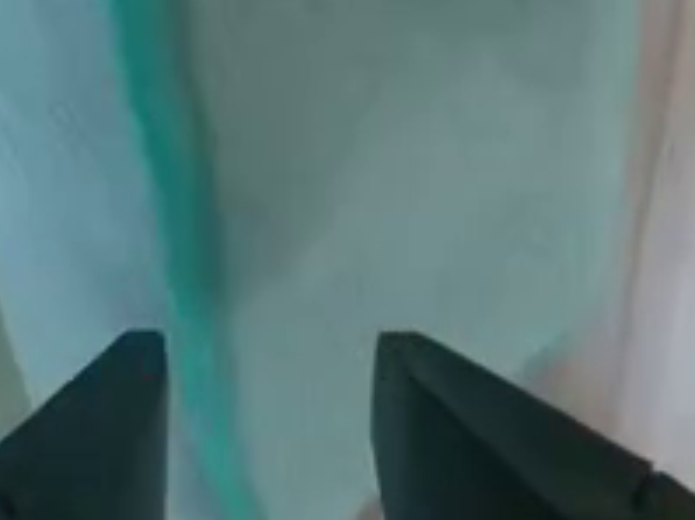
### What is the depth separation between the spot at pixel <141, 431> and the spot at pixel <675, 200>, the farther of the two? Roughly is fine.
The spot at pixel <675, 200> is farther by 187 millimeters.

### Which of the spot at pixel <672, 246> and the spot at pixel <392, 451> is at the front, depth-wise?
Going with the spot at pixel <392, 451>.

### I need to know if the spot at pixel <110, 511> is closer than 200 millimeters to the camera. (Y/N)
Y

